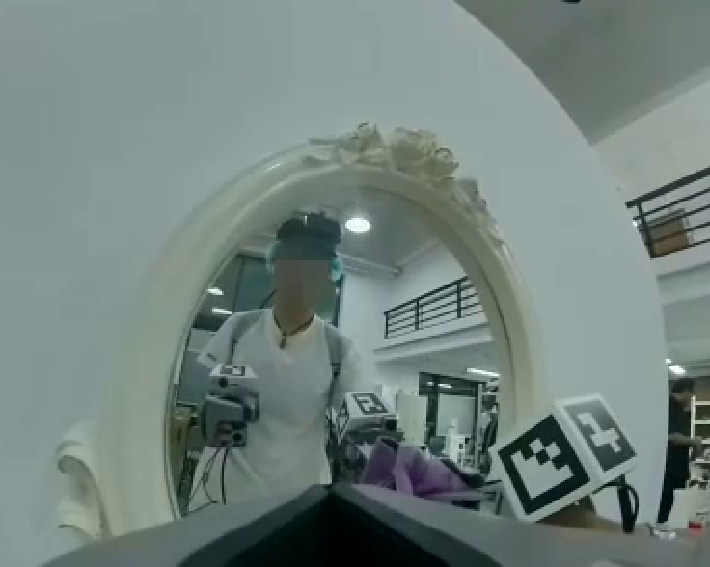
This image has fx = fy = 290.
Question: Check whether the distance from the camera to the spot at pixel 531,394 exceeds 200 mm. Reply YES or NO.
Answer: YES

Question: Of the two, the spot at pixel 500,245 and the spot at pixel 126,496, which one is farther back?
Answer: As for the spot at pixel 500,245 and the spot at pixel 126,496, the farther away is the spot at pixel 500,245.

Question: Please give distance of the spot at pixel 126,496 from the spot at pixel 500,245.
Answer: Measured in 3D, the distance from the spot at pixel 126,496 to the spot at pixel 500,245 is 524 mm.

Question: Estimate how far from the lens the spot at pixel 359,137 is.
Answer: The depth at the spot at pixel 359,137 is 345 mm.

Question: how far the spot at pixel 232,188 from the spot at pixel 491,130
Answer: A string stretched from the spot at pixel 232,188 to the spot at pixel 491,130 would measure 553 mm.

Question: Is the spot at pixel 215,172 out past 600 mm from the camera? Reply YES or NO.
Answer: NO

